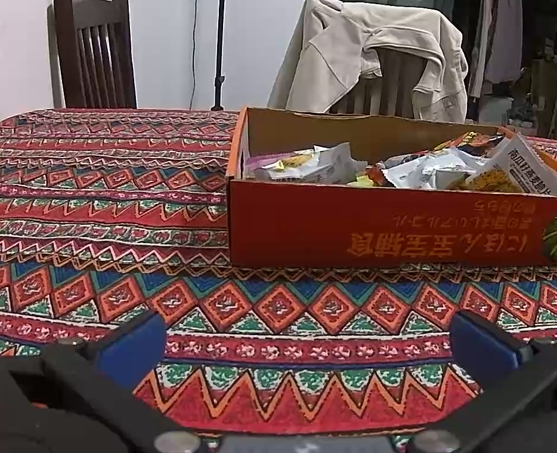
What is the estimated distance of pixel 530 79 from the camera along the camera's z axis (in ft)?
11.34

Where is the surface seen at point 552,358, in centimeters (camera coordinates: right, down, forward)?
(5.8, 2.9, 7.9)

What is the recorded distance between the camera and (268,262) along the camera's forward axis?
332 mm

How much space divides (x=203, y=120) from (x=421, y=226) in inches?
18.93

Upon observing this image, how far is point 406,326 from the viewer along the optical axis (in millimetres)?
279

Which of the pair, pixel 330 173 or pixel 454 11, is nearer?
pixel 330 173

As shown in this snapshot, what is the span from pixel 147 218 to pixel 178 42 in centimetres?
144.5

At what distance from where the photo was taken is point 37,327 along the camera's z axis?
253 millimetres

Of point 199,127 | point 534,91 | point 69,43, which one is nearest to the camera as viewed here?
point 199,127

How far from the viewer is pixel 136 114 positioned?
2.398 ft

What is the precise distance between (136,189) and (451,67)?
43.37 inches

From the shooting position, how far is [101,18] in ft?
3.18

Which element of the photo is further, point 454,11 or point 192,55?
point 454,11

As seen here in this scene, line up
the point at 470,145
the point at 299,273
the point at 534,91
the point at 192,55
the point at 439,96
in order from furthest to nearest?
the point at 534,91, the point at 192,55, the point at 439,96, the point at 470,145, the point at 299,273

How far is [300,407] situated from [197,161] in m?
0.37

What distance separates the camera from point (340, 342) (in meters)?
0.27

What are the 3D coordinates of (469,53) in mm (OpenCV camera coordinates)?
(1454, -1324, 3018)

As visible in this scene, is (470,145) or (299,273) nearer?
(299,273)

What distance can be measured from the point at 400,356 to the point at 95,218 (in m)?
0.29

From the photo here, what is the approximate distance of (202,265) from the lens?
1.098 ft

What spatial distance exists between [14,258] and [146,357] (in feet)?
0.87

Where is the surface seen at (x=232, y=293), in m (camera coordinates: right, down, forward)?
(-0.032, 0.046, 0.304)

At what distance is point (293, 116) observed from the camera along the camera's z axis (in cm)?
50.4
